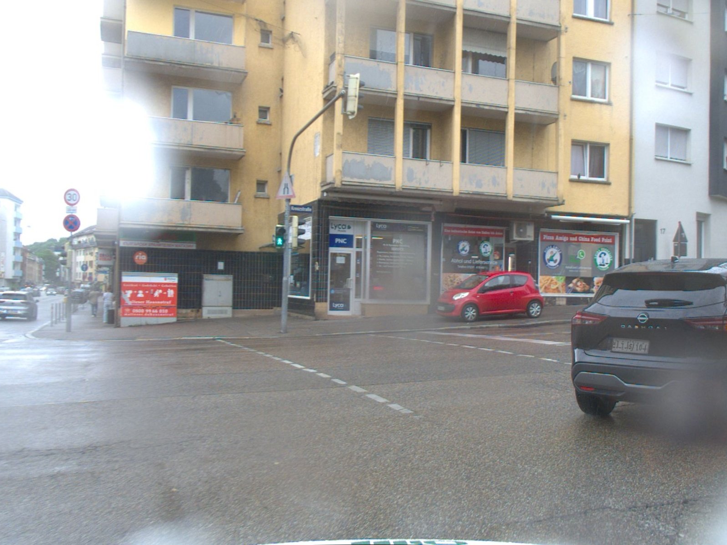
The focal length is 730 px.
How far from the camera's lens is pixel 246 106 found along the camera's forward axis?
2940cm

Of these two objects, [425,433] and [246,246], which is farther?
[246,246]

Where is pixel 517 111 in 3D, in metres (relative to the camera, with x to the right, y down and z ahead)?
(5.32, -5.30, 25.22)

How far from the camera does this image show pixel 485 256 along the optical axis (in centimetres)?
2834

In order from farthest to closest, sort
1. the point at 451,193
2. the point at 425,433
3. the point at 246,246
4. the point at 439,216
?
the point at 246,246, the point at 439,216, the point at 451,193, the point at 425,433

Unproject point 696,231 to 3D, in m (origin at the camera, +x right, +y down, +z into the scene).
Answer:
(13.98, -1.63, 30.61)

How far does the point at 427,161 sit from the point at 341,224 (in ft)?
11.7

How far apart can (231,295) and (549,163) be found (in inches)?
514

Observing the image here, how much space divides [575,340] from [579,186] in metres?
21.7

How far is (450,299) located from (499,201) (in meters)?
4.53

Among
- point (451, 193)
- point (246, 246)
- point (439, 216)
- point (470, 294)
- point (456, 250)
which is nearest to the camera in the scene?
point (470, 294)

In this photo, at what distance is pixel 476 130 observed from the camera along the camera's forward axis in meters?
26.0

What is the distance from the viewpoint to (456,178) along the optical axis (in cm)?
2431

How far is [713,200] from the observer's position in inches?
1229

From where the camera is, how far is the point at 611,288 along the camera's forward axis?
6.76 m

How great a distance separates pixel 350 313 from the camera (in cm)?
2507

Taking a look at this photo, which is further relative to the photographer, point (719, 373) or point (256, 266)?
point (256, 266)

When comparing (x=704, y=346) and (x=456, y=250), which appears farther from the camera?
(x=456, y=250)

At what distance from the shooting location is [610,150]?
92.2 ft

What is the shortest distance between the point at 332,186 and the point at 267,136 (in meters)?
8.01

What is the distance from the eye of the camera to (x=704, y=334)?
6305mm

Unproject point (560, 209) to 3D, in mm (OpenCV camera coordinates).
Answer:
(7276, -2240, 27114)

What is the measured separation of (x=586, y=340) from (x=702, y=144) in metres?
27.3
